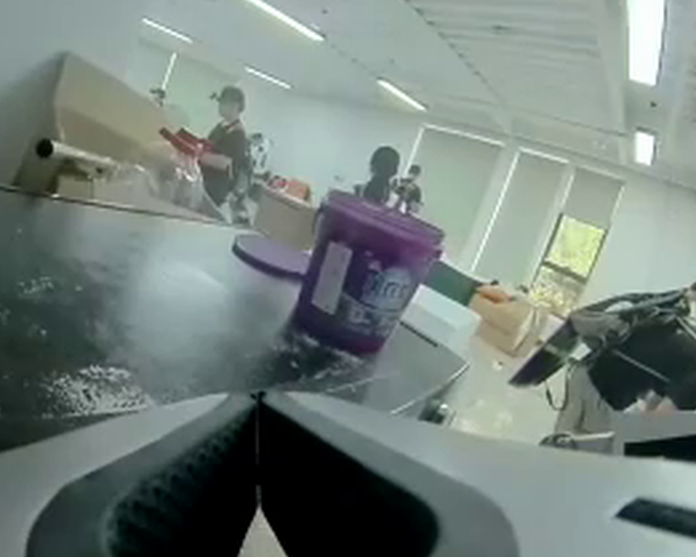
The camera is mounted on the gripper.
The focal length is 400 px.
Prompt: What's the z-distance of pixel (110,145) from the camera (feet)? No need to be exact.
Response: 4 ft

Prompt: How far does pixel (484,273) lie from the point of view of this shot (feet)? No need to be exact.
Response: 17 ft

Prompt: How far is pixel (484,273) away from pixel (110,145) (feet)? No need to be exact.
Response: 16 ft

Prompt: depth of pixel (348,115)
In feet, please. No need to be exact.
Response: 16 ft

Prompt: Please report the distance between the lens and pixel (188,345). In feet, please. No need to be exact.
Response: 1 ft

